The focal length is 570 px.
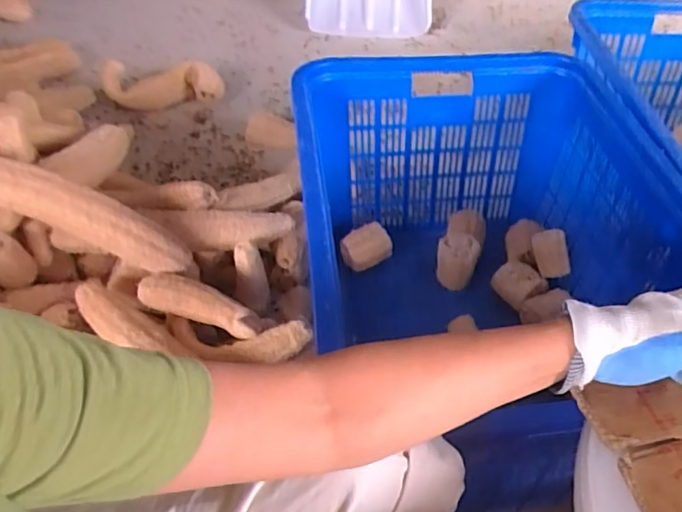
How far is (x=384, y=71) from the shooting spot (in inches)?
45.17

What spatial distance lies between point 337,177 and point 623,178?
58.4 centimetres

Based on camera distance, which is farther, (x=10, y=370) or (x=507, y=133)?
(x=507, y=133)

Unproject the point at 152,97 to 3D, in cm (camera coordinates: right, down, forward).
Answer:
(-55.7, -46.9, 187.2)

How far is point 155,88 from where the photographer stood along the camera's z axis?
1867 mm

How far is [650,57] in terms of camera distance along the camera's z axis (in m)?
1.419

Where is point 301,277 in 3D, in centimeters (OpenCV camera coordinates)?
(-7.5, 4.6, 117.5)

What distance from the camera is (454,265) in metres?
1.170

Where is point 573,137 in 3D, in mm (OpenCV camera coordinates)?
(482, -244, 1156)

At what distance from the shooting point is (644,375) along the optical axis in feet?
1.265

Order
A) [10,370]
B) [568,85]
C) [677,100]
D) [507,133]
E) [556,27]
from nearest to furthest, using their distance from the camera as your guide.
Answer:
[10,370] → [568,85] → [507,133] → [677,100] → [556,27]

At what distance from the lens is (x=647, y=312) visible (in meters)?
0.385

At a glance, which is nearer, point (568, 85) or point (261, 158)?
point (568, 85)

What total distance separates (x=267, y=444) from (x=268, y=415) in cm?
1.7

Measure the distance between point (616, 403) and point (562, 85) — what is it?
873 mm

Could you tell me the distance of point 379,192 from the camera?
138.1 centimetres

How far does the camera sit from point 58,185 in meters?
0.976

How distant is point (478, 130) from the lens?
4.034ft

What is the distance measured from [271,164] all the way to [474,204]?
58.9cm

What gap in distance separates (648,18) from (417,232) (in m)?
0.772

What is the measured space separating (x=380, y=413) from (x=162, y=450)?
137mm

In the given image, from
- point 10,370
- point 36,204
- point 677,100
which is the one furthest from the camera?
point 677,100

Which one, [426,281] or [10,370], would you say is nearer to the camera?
[10,370]
